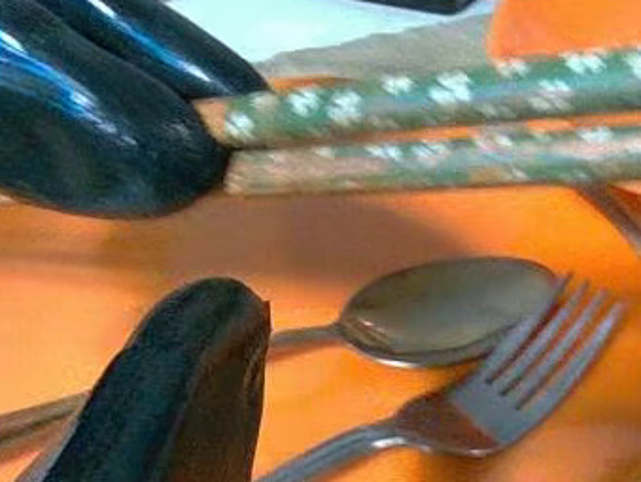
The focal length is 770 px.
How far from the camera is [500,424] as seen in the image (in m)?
0.170

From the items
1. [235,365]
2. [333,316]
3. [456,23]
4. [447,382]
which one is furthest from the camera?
[456,23]

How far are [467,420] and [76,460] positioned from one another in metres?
0.122

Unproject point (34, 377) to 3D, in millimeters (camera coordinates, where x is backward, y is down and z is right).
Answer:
(-201, 34, -71)

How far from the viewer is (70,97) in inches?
3.75

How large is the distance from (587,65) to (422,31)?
347mm

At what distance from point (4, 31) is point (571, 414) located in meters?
0.135

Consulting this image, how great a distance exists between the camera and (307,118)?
0.091 metres

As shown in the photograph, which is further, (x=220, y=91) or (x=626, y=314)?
(x=626, y=314)

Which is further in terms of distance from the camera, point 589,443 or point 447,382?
point 447,382

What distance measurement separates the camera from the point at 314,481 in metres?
0.164

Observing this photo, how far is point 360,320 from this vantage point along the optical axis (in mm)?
206

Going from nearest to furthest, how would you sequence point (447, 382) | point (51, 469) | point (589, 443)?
1. point (51, 469)
2. point (589, 443)
3. point (447, 382)

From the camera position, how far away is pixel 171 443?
2.65 inches

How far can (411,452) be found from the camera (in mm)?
168

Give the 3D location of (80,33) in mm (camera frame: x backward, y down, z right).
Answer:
(-112, -29, -33)

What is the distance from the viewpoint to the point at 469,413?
17.4 cm

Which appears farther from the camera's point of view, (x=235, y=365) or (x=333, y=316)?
(x=333, y=316)

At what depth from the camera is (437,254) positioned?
229 millimetres

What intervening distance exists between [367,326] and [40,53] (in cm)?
12.5

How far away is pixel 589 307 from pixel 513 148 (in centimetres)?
12.3

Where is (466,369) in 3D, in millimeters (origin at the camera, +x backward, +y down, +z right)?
(-188, 33, 37)

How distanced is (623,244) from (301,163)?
153mm
